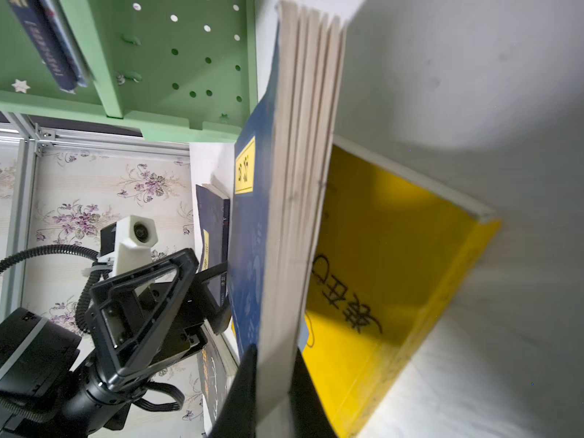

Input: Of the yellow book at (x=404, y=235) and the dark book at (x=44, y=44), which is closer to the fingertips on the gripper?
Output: yellow book
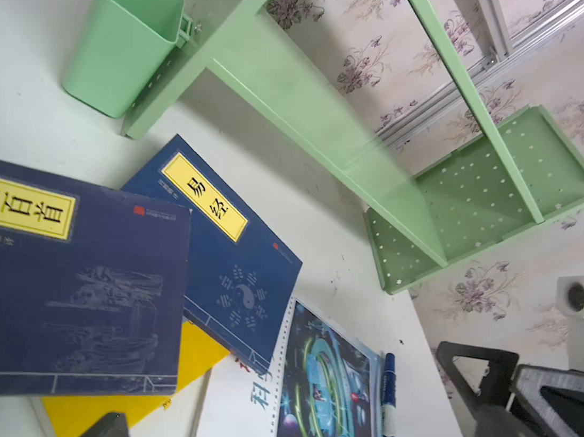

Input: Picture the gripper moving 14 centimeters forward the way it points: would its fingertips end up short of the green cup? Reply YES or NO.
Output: YES.
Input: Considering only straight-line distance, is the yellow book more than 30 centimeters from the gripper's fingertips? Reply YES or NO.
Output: NO.
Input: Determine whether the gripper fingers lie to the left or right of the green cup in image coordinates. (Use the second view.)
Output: right
